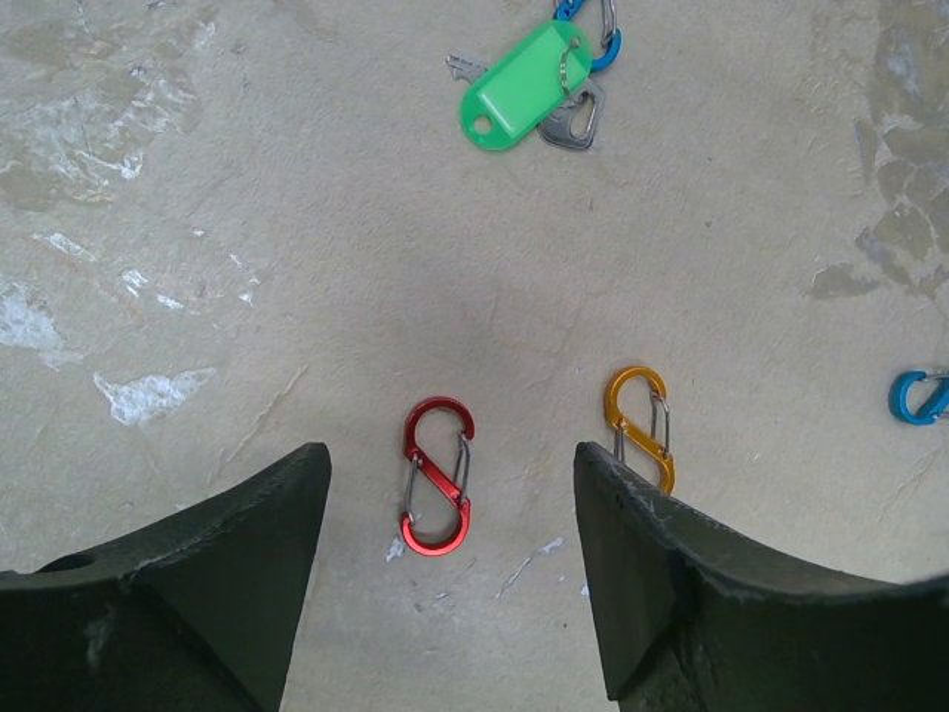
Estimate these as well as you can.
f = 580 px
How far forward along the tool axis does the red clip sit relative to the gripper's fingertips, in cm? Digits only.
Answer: 1.9
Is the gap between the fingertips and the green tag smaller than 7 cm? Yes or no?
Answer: No
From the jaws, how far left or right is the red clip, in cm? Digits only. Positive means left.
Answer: +1.2
